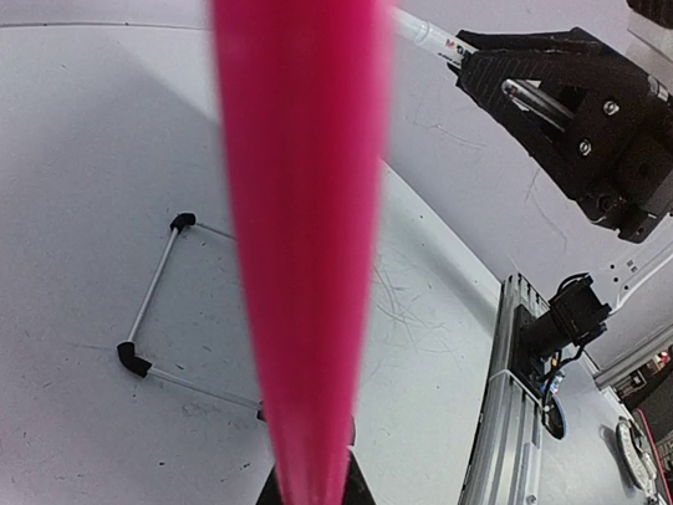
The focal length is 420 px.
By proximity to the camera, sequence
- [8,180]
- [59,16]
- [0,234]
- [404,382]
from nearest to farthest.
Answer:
1. [0,234]
2. [8,180]
3. [404,382]
4. [59,16]

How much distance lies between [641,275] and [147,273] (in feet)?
1.813

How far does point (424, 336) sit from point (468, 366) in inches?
2.94

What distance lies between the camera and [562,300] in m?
0.530

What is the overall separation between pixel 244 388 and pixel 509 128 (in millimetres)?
242

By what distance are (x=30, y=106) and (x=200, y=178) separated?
19.4 cm

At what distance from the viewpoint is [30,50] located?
1.179ft

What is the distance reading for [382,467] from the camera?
308 millimetres

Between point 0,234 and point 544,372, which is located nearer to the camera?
point 0,234

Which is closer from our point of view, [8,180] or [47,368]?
[47,368]

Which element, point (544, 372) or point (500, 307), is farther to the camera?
point (500, 307)

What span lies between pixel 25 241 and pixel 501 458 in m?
0.477

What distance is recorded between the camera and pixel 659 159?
0.134 m

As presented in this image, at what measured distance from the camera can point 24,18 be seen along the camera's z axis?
0.379 metres

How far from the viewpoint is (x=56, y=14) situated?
16.47 inches

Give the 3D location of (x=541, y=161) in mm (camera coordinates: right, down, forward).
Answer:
(84, -37, 157)

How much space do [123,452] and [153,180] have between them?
0.811 feet

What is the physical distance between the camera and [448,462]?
14.04 inches

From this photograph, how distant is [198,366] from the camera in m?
0.279

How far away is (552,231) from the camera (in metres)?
0.694

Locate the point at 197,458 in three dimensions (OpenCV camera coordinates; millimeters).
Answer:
(-86, 129, 233)

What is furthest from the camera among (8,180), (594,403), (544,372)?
(594,403)

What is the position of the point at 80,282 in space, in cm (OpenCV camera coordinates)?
(-17.7, 2.2, 25.7)
